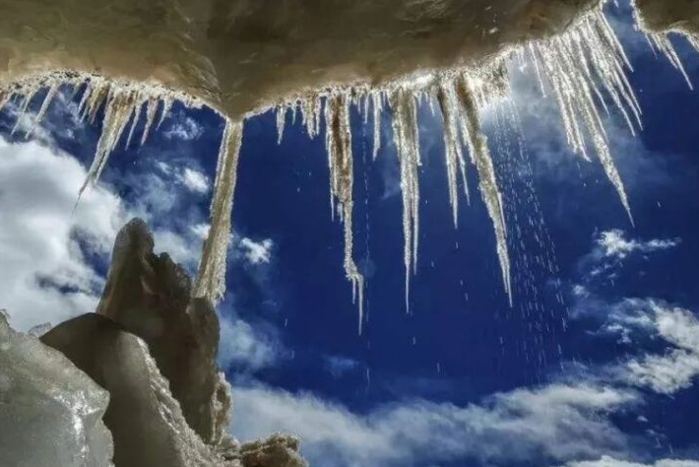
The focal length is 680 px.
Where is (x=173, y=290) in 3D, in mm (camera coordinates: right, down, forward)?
(-1251, 404, 4821)

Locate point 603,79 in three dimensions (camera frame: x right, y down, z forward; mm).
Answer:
(1829, -1107, 4894)

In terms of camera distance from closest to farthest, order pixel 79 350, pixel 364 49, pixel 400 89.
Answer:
1. pixel 79 350
2. pixel 364 49
3. pixel 400 89

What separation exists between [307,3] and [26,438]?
8.47ft

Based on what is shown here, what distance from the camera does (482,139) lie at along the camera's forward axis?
5.09 m

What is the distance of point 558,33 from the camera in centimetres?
406

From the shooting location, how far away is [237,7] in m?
3.73

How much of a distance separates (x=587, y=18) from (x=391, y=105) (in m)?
1.50

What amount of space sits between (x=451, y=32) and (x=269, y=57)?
3.55 ft

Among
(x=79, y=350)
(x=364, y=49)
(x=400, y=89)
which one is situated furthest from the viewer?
(x=400, y=89)

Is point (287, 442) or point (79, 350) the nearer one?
point (79, 350)

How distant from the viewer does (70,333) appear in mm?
3512

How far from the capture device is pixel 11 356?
2356 millimetres

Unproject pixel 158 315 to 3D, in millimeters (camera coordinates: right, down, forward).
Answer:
(-1330, 575, 4727)

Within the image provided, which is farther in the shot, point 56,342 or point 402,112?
point 402,112

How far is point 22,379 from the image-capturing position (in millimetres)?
2296

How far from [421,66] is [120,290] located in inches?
101

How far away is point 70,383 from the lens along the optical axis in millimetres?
2430

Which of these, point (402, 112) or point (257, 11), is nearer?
point (257, 11)

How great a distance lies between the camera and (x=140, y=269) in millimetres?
4813

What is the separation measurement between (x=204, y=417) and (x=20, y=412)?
2.46 meters

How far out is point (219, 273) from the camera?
5.81 metres

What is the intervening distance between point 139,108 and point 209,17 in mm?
2151
